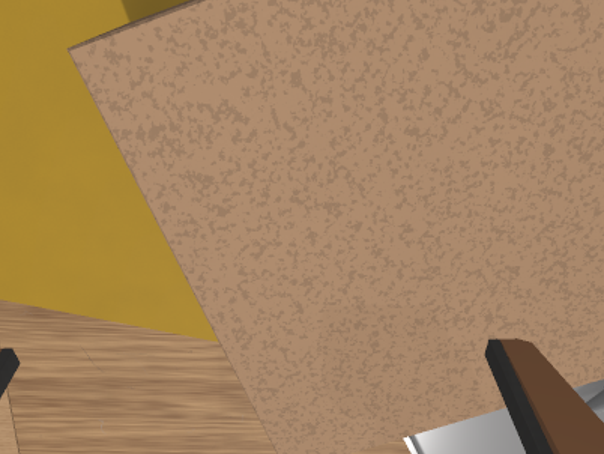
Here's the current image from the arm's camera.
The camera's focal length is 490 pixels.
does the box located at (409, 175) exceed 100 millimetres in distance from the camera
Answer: Yes
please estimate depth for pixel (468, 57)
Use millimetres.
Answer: 141 millimetres
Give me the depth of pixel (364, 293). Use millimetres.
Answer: 174 millimetres
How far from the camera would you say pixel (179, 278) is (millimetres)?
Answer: 260 millimetres
